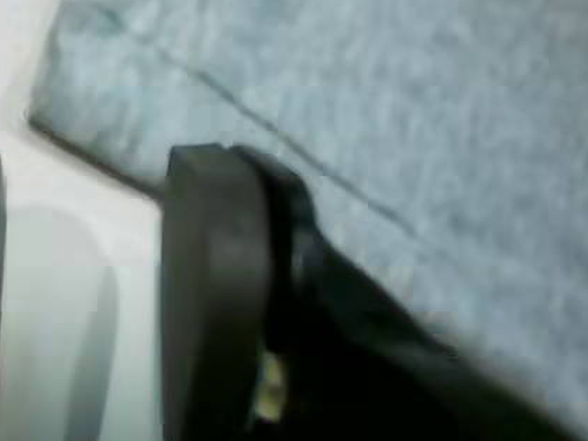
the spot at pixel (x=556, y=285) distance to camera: 22.9 cm
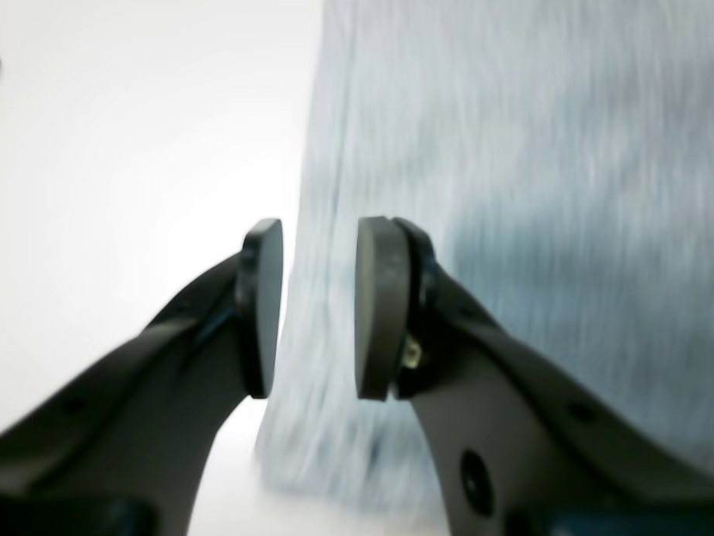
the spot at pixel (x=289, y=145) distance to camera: 23.0 cm
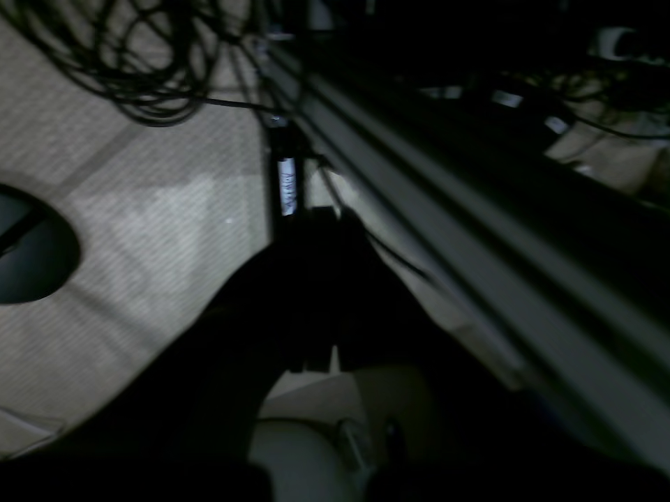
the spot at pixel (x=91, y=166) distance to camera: 67.5 cm
